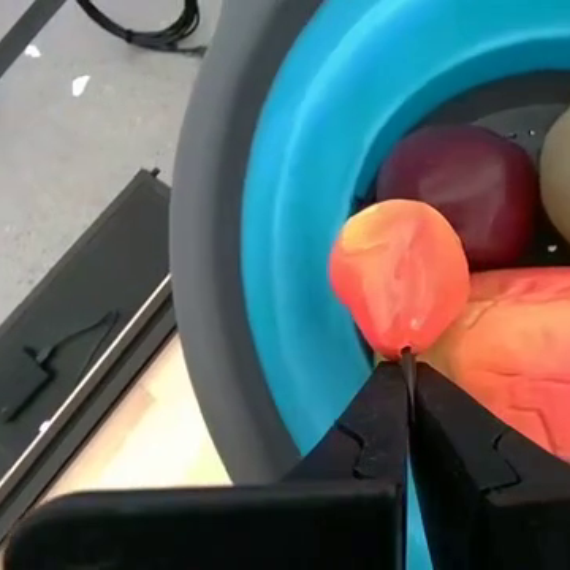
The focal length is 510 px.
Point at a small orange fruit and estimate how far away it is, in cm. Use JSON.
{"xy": [398, 277], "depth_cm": 10.5}
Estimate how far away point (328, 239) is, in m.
0.143
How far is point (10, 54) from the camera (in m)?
1.376
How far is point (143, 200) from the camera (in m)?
0.736
